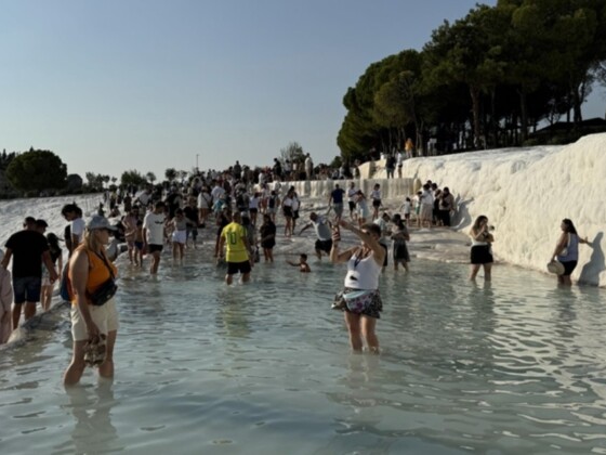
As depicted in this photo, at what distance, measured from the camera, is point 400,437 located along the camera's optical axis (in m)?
4.46

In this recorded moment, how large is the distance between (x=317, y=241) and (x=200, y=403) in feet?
33.8

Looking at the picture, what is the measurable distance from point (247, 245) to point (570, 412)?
8386mm

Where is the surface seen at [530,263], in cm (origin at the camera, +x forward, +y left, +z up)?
(1616, -592, -95)

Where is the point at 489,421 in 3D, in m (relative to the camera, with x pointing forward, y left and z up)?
(4.81, -1.45, -1.52)

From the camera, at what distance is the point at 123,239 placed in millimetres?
18833

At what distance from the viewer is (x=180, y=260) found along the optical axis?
16642 mm

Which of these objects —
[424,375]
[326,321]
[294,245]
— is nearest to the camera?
[424,375]

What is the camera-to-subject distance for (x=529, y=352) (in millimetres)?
7158

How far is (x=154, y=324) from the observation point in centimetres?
851

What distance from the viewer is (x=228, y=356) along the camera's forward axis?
670 cm

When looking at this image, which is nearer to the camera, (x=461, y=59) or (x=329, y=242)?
(x=329, y=242)

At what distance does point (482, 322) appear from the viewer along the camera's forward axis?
29.4ft

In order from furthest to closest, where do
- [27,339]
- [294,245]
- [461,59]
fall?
[461,59] → [294,245] → [27,339]

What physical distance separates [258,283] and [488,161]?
1504cm

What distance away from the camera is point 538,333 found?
8268 millimetres

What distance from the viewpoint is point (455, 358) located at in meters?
6.85

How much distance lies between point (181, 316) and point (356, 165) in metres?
30.7

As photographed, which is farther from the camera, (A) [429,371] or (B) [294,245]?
(B) [294,245]

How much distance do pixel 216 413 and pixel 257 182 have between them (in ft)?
109

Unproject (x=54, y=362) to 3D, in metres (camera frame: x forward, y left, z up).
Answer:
(6.39, 2.74, -1.49)

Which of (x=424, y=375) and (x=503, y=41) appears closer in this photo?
(x=424, y=375)

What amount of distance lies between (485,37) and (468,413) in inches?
1405
